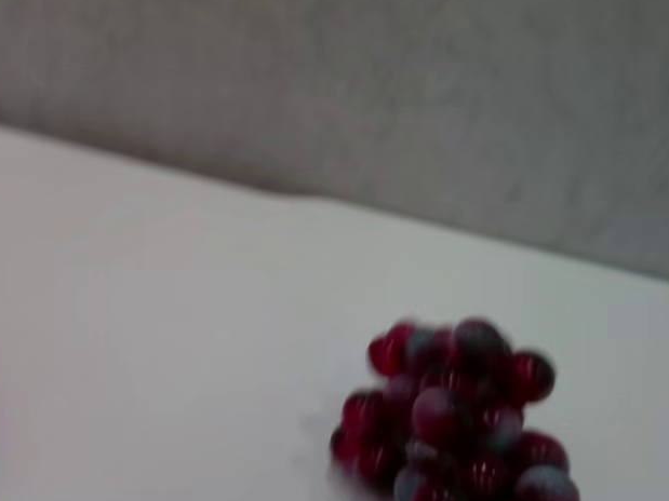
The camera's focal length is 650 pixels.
Input: From the camera, how far is point column 462, row 72, in centimetres? Use a full sentence.
Output: In camera coordinates, point column 462, row 72 has a depth of 46.5 cm.
Input: Distance from camera to point column 566, row 85: does it exceed 70 cm? (yes/no)
Output: No.
Input: Which is the far one, point column 52, row 376 or point column 631, row 276? Use a full sentence.
Output: Of point column 52, row 376 and point column 631, row 276, the more distant from the viewpoint is point column 631, row 276.
Input: Tell me which of point column 159, row 369 and point column 630, row 384 sits nearer to the lens. Use a full sentence.
Output: Looking at point column 159, row 369 and point column 630, row 384, the camera sits closer to point column 159, row 369.
Input: In this picture, how far from the camera is point column 293, row 103, in centimetres? Use a full sentence.
Output: The image puts point column 293, row 103 at a depth of 50.7 cm.
Input: Distance of point column 159, row 369 relative to point column 462, row 72, in centimetres? Use a full sentence.
Output: The Euclidean distance from point column 462, row 72 to point column 159, row 369 measures 29.3 cm.
